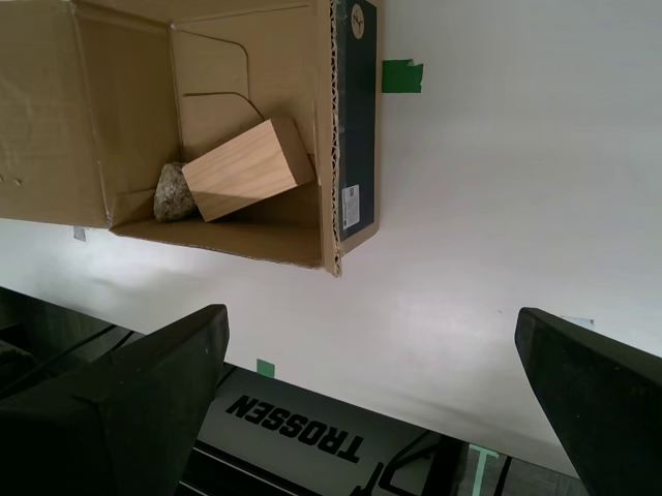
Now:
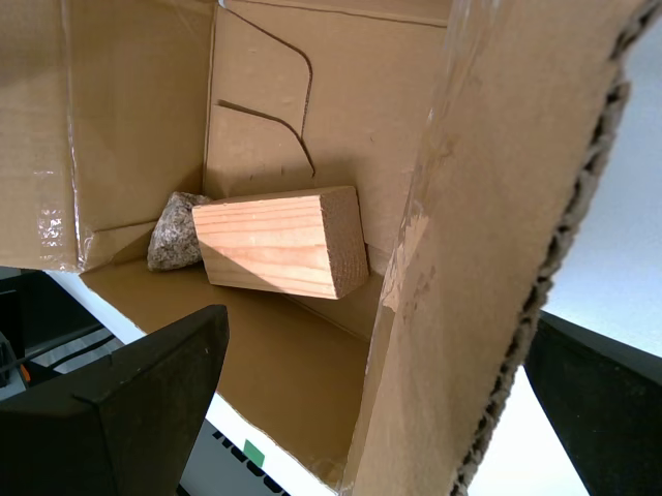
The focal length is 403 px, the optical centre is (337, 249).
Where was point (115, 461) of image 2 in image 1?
on the gripper
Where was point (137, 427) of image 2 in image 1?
on the gripper
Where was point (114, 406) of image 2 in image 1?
on the gripper
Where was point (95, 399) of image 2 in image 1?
on the gripper
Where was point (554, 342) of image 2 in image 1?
on the gripper
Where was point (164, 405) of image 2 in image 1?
on the gripper
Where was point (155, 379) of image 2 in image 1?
on the gripper
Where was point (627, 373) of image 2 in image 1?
on the gripper
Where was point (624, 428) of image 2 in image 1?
on the gripper
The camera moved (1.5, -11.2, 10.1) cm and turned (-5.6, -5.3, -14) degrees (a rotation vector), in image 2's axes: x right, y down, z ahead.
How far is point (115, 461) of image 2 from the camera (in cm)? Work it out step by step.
In image 1: it moves with the camera, so can't triangulate
Depth: about 6.2 cm
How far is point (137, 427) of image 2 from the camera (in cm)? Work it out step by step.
In image 1: it moves with the camera, so can't triangulate
Depth: about 6.7 cm
